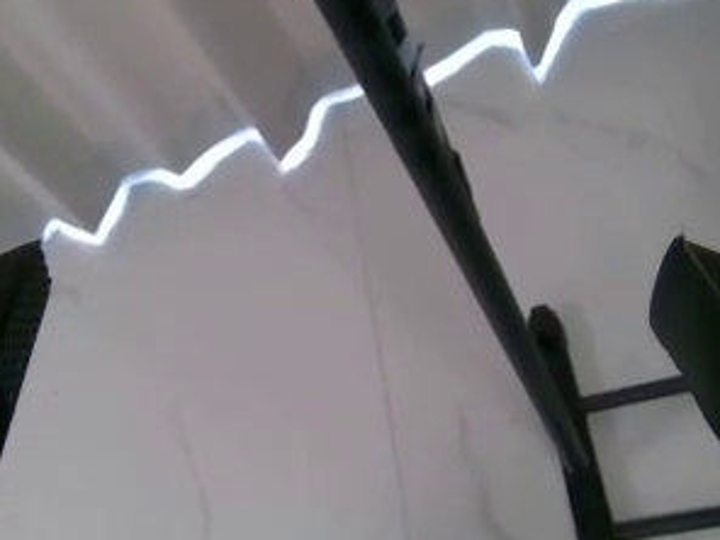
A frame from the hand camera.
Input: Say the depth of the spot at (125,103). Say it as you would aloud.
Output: One hundred twenty centimetres.
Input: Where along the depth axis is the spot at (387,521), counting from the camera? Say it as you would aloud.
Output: Ninety-one centimetres.
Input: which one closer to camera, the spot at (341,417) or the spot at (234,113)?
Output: The spot at (341,417).
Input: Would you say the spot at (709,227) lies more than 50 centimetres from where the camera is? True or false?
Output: True.
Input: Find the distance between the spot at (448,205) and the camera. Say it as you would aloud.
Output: Forty-two centimetres.
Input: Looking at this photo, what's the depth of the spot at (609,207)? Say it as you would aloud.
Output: One hundred two centimetres.
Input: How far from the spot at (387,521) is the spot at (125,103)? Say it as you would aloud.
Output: Seventy-four centimetres.
